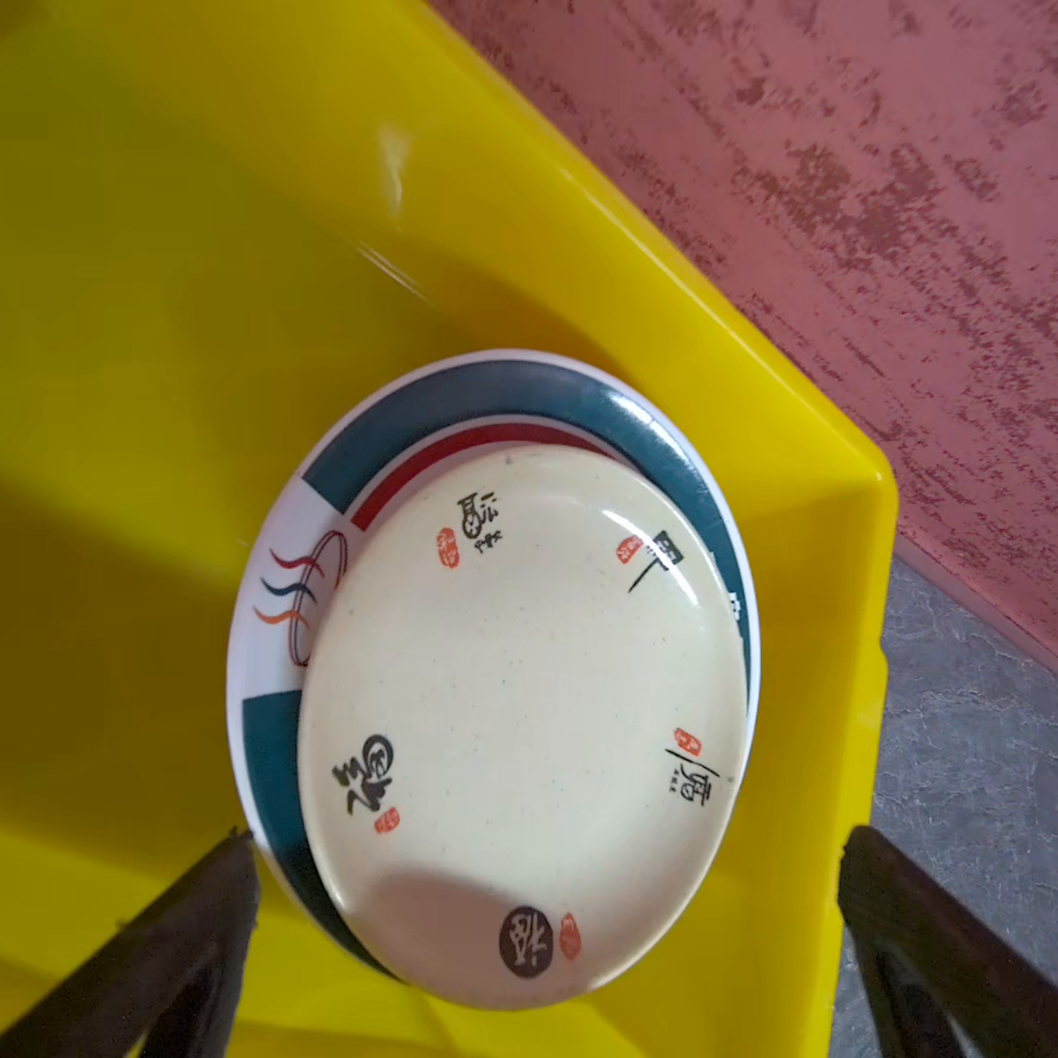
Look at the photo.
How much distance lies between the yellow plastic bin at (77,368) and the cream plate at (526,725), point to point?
Just about 7.0 in.
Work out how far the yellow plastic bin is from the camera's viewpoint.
About 7.5 in from the camera.
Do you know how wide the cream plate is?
5.3 in, roughly.
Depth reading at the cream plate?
It's about 7.2 in away.
